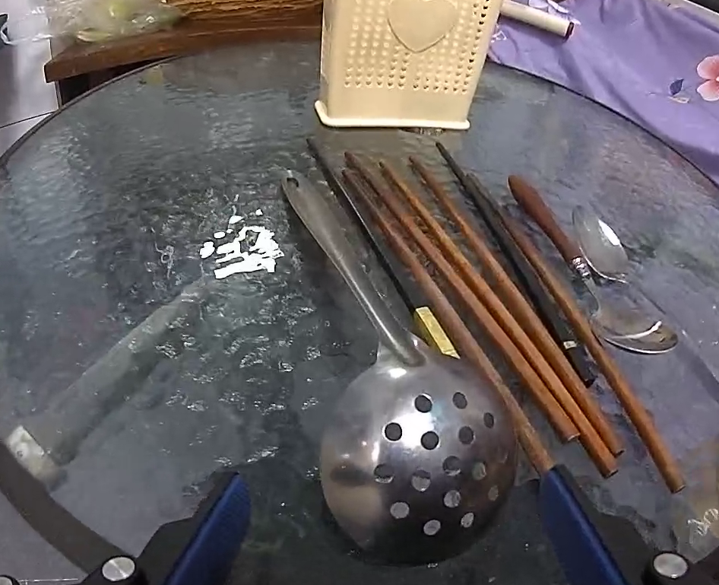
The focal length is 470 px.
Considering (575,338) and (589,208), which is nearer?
(575,338)

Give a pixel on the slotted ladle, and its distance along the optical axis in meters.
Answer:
(418, 468), 0.121 meters

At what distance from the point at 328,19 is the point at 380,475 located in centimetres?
34.4

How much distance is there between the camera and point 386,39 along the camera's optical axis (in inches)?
13.02

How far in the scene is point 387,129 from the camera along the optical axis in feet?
1.27

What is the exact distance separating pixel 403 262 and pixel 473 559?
0.500 ft

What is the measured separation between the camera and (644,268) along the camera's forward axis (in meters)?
0.28

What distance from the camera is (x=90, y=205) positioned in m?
0.28

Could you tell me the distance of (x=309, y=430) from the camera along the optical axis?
16.8 cm

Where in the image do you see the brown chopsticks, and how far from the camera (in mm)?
[476,309], 215 mm

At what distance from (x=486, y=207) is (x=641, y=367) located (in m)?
0.14

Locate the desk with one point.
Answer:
(111, 262)

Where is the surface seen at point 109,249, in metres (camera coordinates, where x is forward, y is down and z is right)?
(0.240, -0.028, -0.144)

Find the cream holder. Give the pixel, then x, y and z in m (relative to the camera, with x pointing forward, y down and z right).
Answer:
(412,39), at (0.333, -0.205, 0.038)

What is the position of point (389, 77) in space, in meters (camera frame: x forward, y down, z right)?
(0.358, -0.179, 0.022)

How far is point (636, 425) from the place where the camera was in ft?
0.57

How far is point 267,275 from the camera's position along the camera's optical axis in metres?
0.23

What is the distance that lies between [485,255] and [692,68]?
3.149 ft

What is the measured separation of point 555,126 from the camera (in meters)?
0.47

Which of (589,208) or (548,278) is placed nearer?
(548,278)
